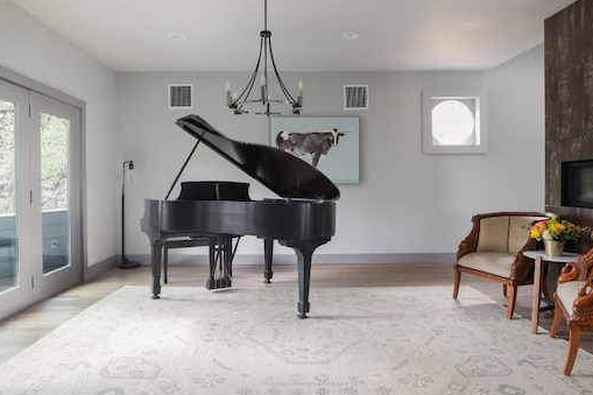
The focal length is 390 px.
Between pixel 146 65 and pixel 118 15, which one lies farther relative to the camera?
pixel 146 65

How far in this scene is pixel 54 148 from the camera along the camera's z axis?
3816mm

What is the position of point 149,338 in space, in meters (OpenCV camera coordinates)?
(-1.03, 0.98, 2.70)

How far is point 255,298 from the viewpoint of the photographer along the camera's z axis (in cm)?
367

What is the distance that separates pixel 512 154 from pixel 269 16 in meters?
3.86

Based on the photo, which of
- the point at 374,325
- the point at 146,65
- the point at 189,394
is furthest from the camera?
the point at 146,65

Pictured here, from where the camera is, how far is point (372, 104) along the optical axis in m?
5.33

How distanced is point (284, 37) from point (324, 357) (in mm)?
3042

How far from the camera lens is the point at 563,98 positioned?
3.45 meters

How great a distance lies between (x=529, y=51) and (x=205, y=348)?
16.9 feet

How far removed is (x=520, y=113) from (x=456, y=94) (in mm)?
892

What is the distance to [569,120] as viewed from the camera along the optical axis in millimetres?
3406

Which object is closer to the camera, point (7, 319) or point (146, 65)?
point (7, 319)

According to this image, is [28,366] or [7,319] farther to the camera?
[7,319]

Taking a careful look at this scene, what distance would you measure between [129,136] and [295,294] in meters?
3.12

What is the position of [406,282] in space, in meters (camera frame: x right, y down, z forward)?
(1.20, 0.93, 4.41)

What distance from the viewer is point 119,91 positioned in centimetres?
512

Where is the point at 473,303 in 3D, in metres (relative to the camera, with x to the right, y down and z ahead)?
(1.58, 0.95, 3.62)

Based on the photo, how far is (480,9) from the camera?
3.45 m

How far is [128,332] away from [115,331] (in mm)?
102

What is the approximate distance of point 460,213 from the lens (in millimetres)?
5436

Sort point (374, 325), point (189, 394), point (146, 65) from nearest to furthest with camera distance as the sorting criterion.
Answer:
point (189, 394) → point (374, 325) → point (146, 65)

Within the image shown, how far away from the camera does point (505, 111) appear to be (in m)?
5.40
